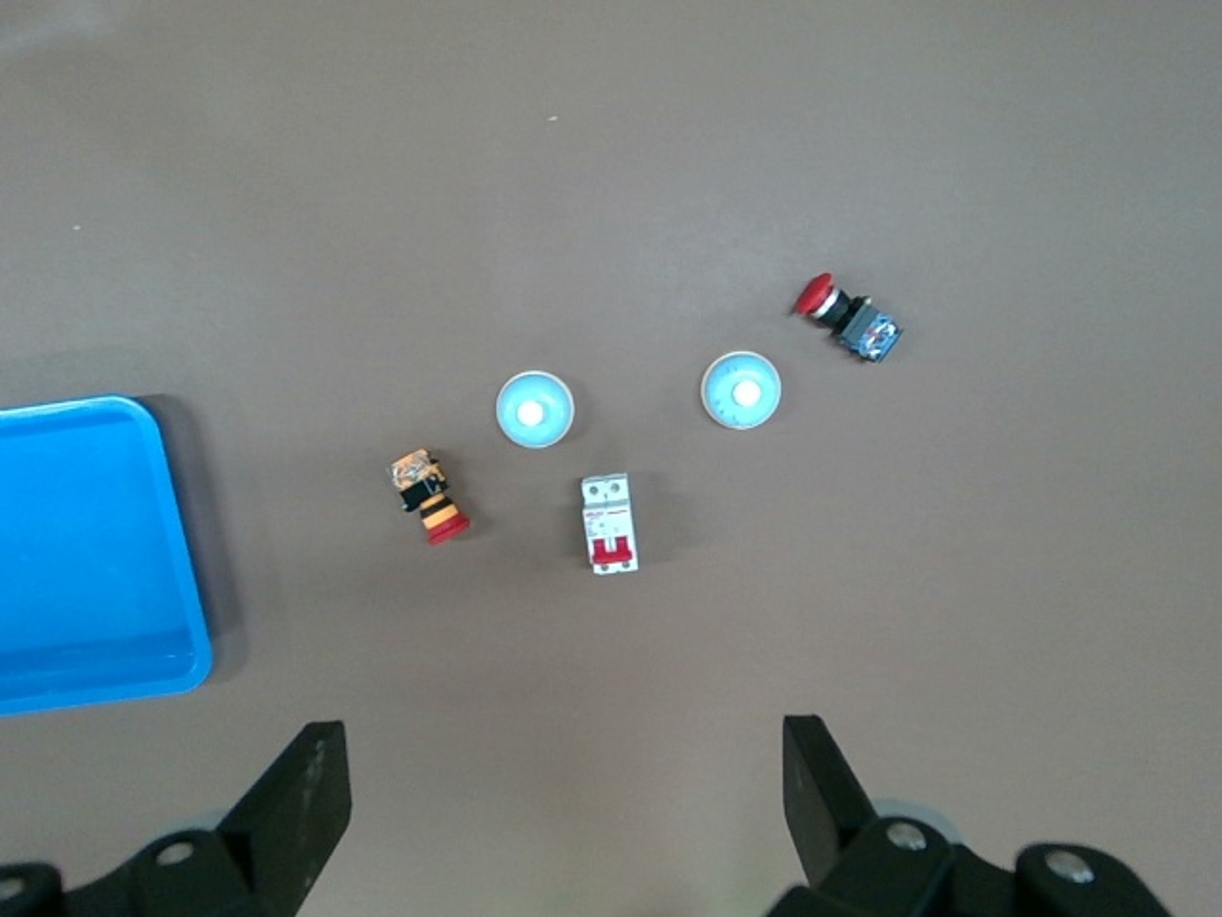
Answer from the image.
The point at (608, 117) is 0.000 meters above the table.
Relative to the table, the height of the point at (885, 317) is 0.028 meters.
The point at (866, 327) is 0.029 meters above the table.
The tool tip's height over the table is 0.469 meters.
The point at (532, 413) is 0.038 meters above the table.
